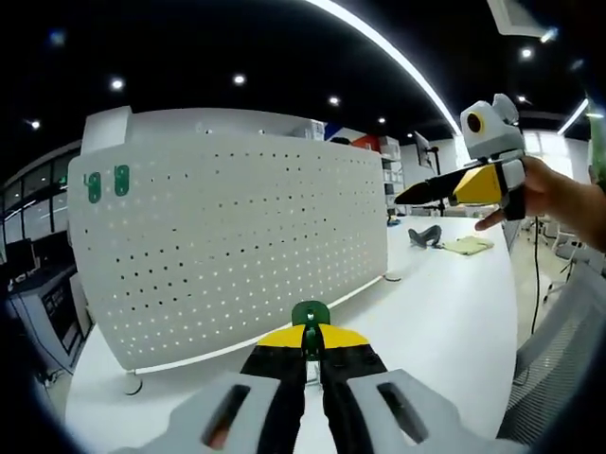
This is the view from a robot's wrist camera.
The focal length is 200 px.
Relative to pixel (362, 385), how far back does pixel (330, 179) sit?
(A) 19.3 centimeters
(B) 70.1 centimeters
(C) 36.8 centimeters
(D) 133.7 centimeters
C

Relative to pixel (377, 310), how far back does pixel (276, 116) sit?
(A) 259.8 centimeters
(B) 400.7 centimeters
A

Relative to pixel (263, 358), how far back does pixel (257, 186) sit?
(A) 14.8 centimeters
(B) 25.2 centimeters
B

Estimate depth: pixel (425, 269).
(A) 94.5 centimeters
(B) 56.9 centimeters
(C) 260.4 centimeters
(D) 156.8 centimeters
B

